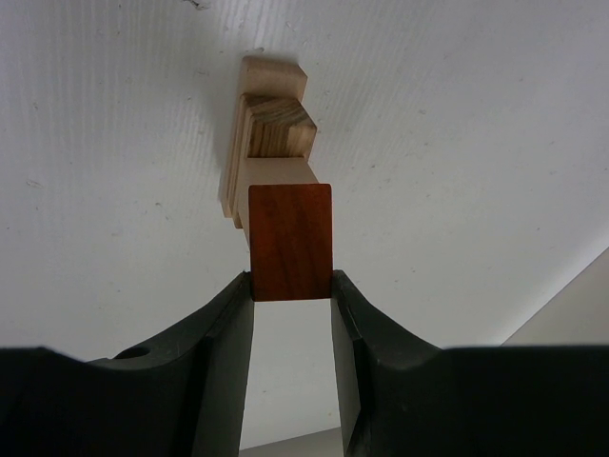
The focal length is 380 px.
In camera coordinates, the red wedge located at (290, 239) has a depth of 13.5 centimeters.
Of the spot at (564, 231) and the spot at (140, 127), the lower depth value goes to the spot at (140, 127).
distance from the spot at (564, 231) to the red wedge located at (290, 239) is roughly 38.3 centimeters
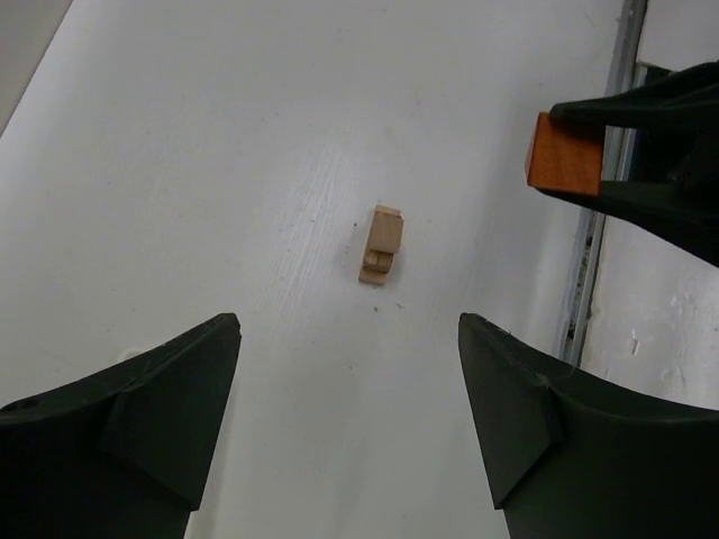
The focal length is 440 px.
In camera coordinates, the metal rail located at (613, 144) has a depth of 55.3 centimeters.
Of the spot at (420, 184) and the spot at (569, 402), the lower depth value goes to the spot at (569, 402).
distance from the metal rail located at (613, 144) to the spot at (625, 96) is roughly 42.1 centimeters
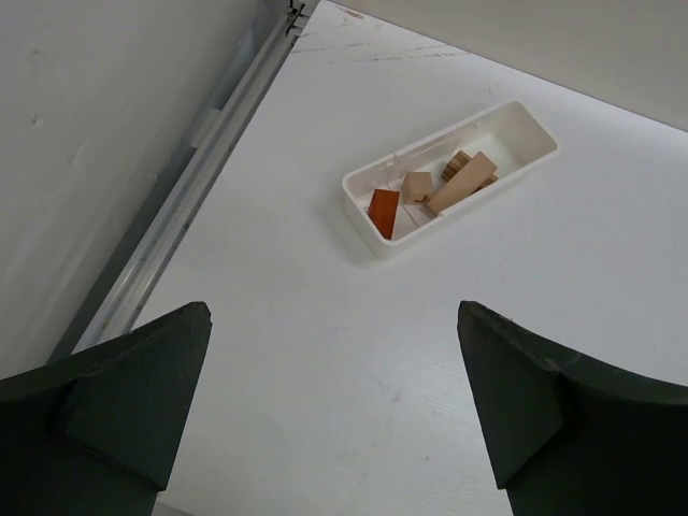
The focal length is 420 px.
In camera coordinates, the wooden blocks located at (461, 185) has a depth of 50.6 centimeters.
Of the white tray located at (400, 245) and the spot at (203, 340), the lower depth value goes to the spot at (203, 340).
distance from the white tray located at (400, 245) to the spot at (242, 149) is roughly 23.7 centimeters
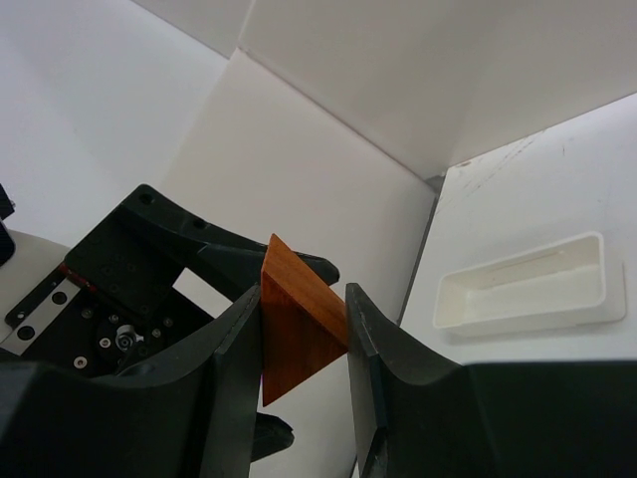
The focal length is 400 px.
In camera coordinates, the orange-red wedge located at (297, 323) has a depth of 13.0 centimeters.
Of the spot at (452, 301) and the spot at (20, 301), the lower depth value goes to the spot at (20, 301).
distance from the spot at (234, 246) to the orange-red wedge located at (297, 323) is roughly 8.7 centimeters
